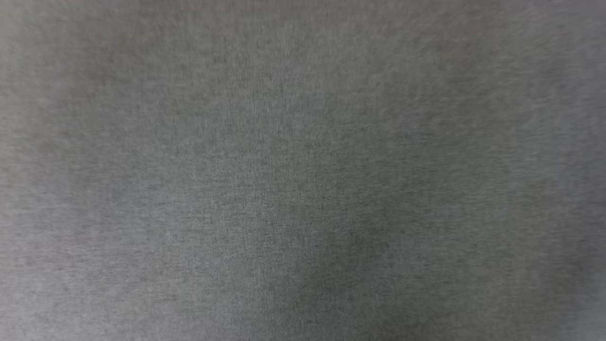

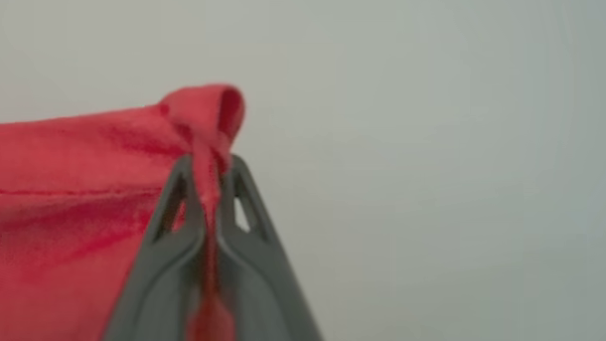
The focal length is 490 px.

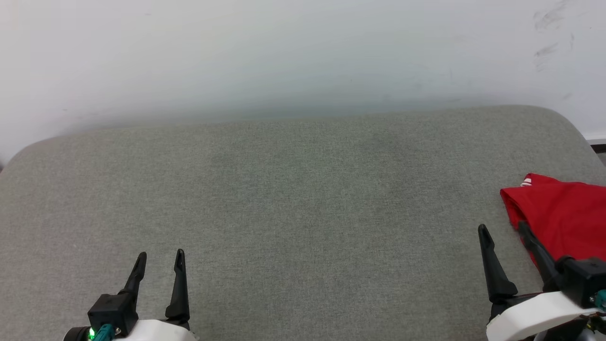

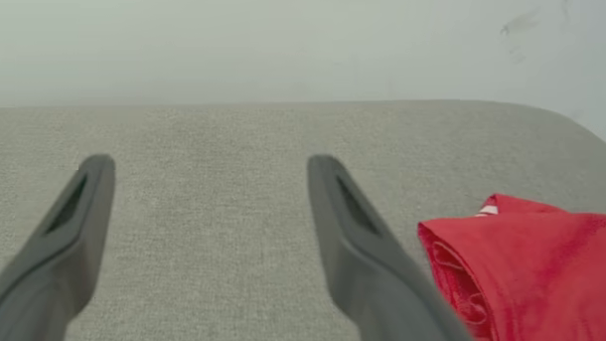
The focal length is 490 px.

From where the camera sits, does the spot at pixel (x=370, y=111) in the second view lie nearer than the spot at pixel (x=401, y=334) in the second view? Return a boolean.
True
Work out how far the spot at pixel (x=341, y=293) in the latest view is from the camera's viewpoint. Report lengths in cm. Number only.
8.9
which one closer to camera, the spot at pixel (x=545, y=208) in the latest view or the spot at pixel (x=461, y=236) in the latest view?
spot at pixel (x=461, y=236) in the latest view
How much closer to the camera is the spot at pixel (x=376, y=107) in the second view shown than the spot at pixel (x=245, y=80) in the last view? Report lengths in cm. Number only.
37.2
